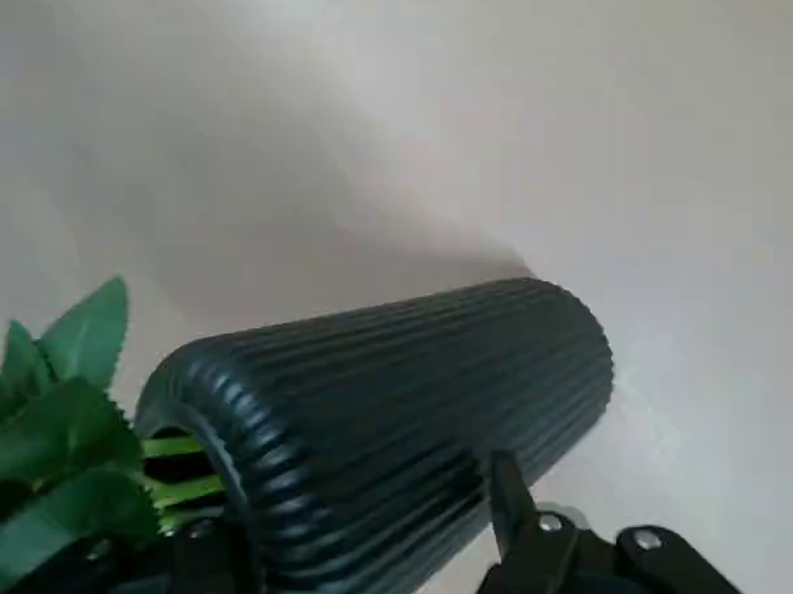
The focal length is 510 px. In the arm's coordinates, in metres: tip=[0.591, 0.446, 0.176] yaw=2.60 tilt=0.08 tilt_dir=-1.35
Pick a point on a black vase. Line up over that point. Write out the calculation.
Black vase: at (418, 418)
Spot straight below the gripper: (391, 466)
Offset right in the picture ≈ 0.010 m
Offset up in the picture ≈ 0.022 m
Picture right, in the arm's axes = (cos(yaw), sin(yaw)) = (cos(2.60), sin(2.60)) = (-0.857, 0.516)
Picture up, in the arm's axes = (-sin(yaw), cos(yaw)) = (-0.516, -0.857)
Move = offset right * picture right + offset up * picture up = 0.010 * (-0.857, 0.516) + 0.022 * (-0.516, -0.857) = (-0.020, -0.014) m
Goal = tip + move = (0.591, 0.446) + (-0.020, -0.014) = (0.571, 0.432) m
Distance to move = sqrt((-0.020)^2 + (-0.014)^2) = 0.024 m
Lined up to begin with (within 0.02 m)? 0.024 >= 0.02, so no
